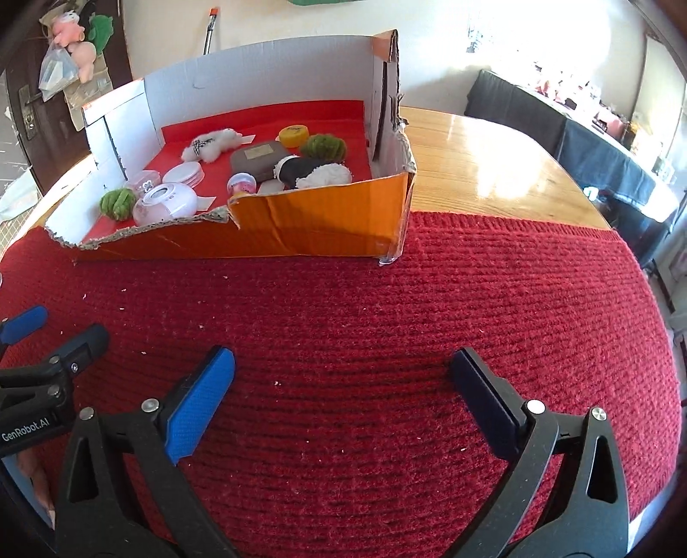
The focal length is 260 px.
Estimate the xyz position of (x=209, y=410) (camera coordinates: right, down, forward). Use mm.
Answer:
(-46, 46, 74)

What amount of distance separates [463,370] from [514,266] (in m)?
0.082

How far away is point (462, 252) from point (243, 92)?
0.241 m

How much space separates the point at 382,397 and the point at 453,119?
0.362m

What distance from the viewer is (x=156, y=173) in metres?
0.174

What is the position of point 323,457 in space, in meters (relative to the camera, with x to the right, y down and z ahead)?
(-0.006, 0.064, 0.077)

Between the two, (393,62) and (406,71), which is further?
(406,71)

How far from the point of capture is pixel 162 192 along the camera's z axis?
0.434 ft

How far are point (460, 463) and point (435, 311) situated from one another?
2.66 inches

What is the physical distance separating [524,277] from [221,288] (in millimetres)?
164

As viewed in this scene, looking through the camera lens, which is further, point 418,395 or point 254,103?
point 254,103

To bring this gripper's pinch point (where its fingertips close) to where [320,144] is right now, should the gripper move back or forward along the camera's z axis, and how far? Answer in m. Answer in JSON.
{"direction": "forward", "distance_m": 0.039}

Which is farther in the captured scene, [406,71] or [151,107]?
[406,71]

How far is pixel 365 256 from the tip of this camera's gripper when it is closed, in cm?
4.7

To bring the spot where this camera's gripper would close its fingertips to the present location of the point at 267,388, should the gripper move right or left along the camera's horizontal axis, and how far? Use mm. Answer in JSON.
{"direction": "left", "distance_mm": 30}

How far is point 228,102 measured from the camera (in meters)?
0.205

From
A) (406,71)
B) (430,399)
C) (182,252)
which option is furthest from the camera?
(406,71)

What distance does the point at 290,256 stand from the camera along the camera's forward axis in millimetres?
132

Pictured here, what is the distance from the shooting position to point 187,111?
204mm

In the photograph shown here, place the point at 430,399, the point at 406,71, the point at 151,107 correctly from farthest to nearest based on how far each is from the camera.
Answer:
the point at 406,71 > the point at 151,107 > the point at 430,399

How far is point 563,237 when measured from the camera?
150 millimetres

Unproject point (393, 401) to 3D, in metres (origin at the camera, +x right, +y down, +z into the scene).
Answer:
(0.019, 0.047, 0.090)

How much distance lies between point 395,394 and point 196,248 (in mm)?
113

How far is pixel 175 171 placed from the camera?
177 millimetres

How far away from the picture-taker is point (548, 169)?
23.5cm

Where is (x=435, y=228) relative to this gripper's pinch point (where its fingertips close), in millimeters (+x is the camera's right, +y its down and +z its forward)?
(53, -64, 18)

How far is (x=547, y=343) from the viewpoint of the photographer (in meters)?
0.101
